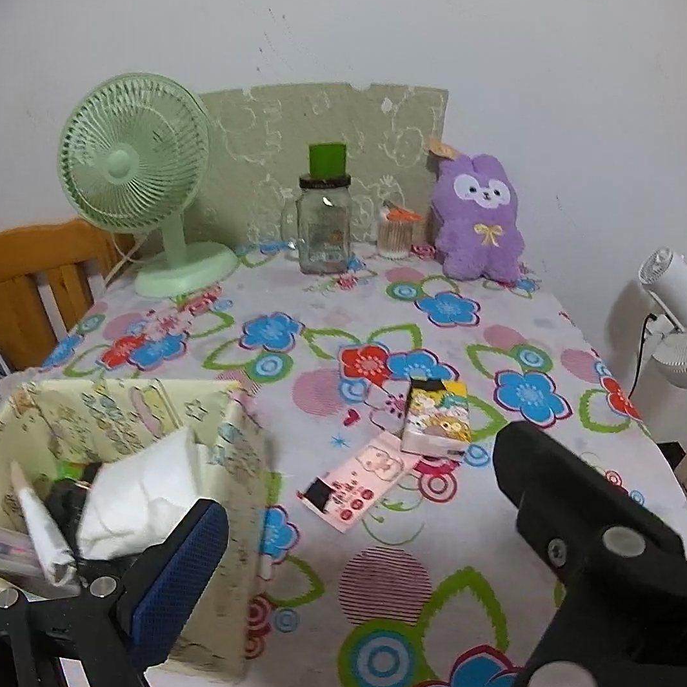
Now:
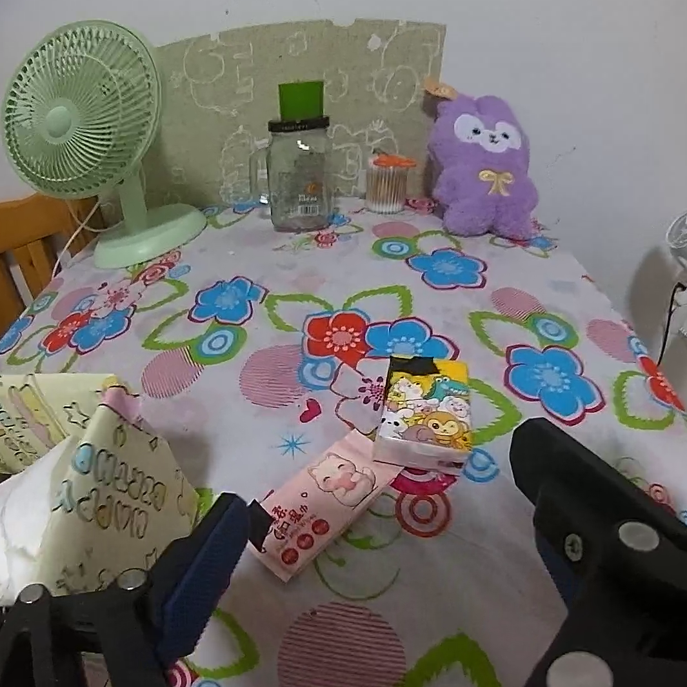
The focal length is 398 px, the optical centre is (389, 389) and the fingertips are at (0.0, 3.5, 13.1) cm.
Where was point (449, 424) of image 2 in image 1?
[455, 425]
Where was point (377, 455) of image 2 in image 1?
[403, 447]
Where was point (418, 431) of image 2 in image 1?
[434, 428]
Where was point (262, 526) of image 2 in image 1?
[322, 495]
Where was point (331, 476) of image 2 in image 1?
[372, 461]
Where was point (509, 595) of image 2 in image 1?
[502, 541]
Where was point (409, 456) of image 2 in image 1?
[428, 446]
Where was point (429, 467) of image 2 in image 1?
[441, 456]
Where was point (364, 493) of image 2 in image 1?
[395, 472]
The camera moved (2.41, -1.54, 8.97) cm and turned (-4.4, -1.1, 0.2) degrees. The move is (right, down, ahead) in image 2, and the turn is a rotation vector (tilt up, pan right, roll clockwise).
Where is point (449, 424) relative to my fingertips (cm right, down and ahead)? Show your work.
Same point in image 1: (455, 425)
Lens distortion: small
Corrected for the turn = (455, 425) rotated by (4.4, 1.1, -0.2) degrees = (463, 394)
Parallax in y = 394 - 424 = -30 px
Pixels from centre = 394 - 389 = 5 px
Depth = (focal length × move down - pixels from centre × move ahead) / parallax = (398 × (-1.54) - 5 × 8.97) / (-30) = (-612.92 - 44.85) / (-30) = -657.77 / (-30) = 21.9 cm
Right of the camera = (x - centre x) × depth / focal length = (449 - 389) × 21.9 / 398 = 3.3 cm
Down from the camera = (y - centre y) × depth / focal length = (424 - 389) × 21.9 / 398 = 1.9 cm
From the fingertips = (right, down, depth) - fingertips = (3.3, 1.9, 21.9) - (0.0, 3.5, 13.1) = (3.3, -1.6, 8.8) cm
Between the fingers? no
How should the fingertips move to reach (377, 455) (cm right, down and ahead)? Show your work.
Same point in image 1: (403, 447)
Lens distortion: small
Corrected for the turn = (403, 447) rotated by (4.4, 1.1, -0.2) degrees = (411, 416)
Parallax in y = 416 - 455 = -39 px
Pixels from centre = 416 - 389 = 27 px
Depth = (focal length × move down - pixels from centre × move ahead) / parallax = (398 × (-1.54) - 27 × 8.97) / (-39) = (-612.92 - 242.19) / (-39) = -855.11 / (-39) = 21.9 cm
Right of the camera = (x - centre x) × depth / focal length = (377 - 389) × 21.9 / 398 = -0.7 cm
Down from the camera = (y - centre y) × depth / focal length = (455 - 389) × 21.9 / 398 = 3.6 cm
From the fingertips = (right, down, depth) - fingertips = (-0.7, 3.6, 21.9) - (0.0, 3.5, 13.1) = (-0.7, 0.1, 8.8) cm
Between the fingers? no
